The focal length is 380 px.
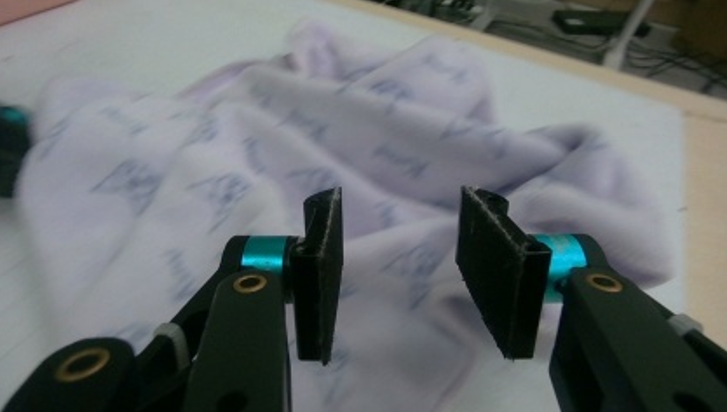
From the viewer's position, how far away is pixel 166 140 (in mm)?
189

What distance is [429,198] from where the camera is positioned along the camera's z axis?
0.199 m

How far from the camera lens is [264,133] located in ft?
0.633

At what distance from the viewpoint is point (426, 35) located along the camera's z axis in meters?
0.362

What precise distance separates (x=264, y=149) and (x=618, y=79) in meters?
0.358

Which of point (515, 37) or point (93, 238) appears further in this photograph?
point (515, 37)

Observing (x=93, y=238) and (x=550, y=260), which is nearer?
(x=550, y=260)

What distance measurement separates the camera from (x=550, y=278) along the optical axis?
0.240ft

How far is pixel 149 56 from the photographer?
313mm

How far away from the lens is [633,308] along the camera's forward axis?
59 mm

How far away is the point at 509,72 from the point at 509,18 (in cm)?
189.8

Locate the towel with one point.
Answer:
[255, 171]

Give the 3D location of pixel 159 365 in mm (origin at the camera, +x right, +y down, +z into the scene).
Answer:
(-32, 25, 58)

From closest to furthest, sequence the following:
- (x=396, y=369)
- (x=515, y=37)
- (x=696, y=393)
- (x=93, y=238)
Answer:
(x=696, y=393), (x=396, y=369), (x=93, y=238), (x=515, y=37)

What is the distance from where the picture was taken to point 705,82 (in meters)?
1.570

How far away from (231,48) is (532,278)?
335 mm

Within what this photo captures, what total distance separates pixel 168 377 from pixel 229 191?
0.128m

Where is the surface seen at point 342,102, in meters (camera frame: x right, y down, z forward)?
(-0.011, -0.054, 0.196)
